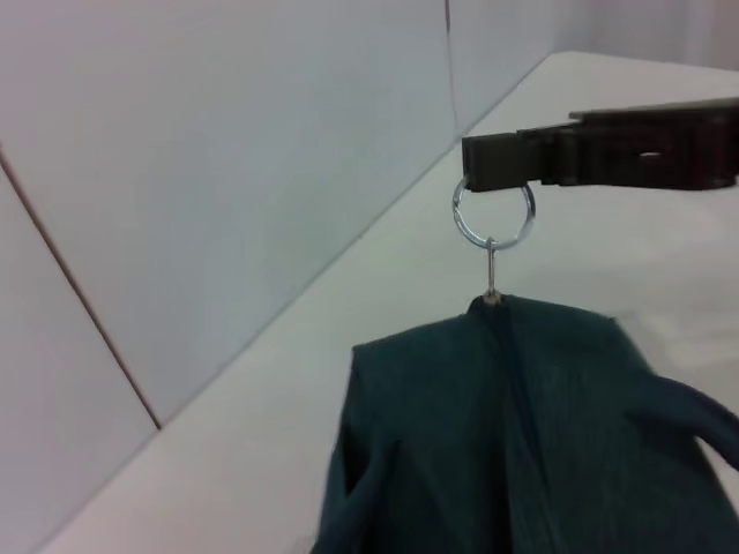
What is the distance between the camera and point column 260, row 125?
46.1cm

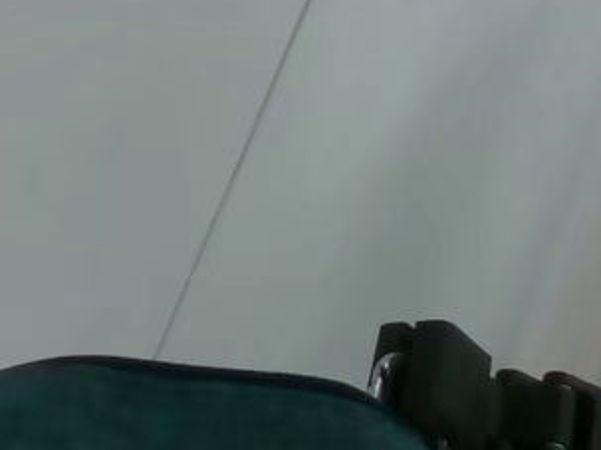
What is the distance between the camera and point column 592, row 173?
138.4cm

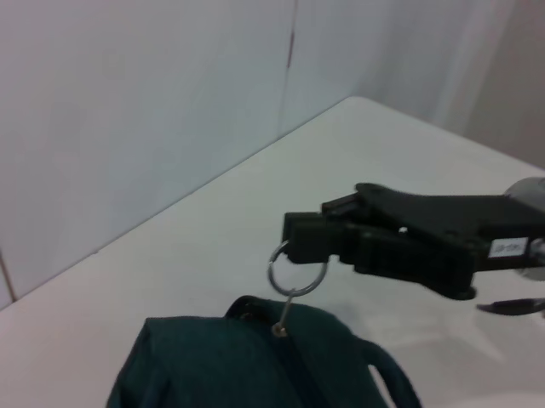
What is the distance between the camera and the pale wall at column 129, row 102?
45.0cm

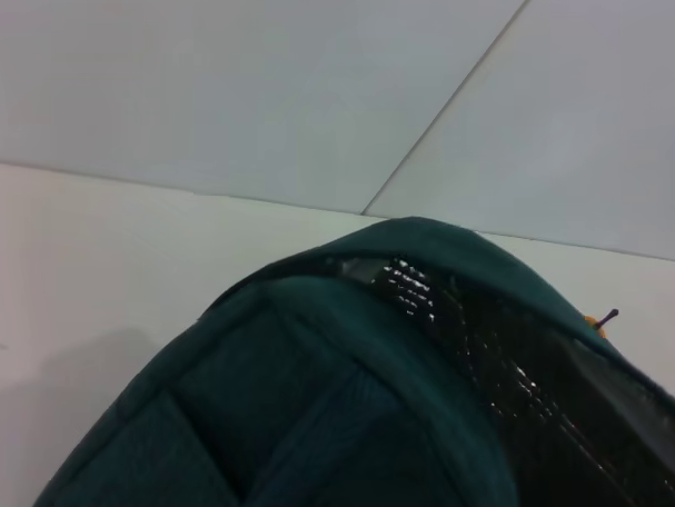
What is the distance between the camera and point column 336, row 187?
52.7cm

